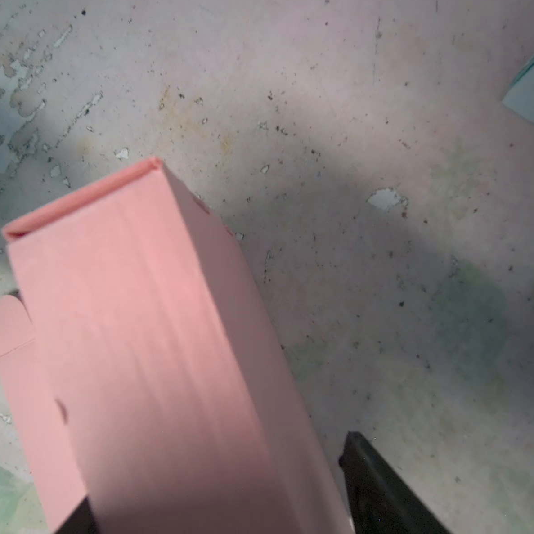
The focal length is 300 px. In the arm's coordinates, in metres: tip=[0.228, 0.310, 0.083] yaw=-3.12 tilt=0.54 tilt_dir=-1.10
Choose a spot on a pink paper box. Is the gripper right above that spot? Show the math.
Pink paper box: at (197, 452)
Spot straight below the gripper: (239, 451)
Offset right in the image: about 0.000 m
Offset up in the image: about 0.017 m
Image right, in the arm's axes = (cos(yaw), sin(yaw)) = (cos(-3.12), sin(-3.12)) = (-1.000, -0.022)
Image up, in the arm's axes = (-sin(yaw), cos(yaw)) = (0.022, -1.000)
Move = offset right * image right + offset up * image up = 0.000 * (-1.000, -0.022) + 0.017 * (0.022, -1.000) = (0.000, -0.017) m
Goal = tip + move = (0.228, 0.310) + (0.000, -0.017) = (0.228, 0.293) m
Length of the move = sqrt(0.000^2 + (-0.017)^2) = 0.017 m
Lined up (within 0.02 m)? 0.017 < 0.02, so yes
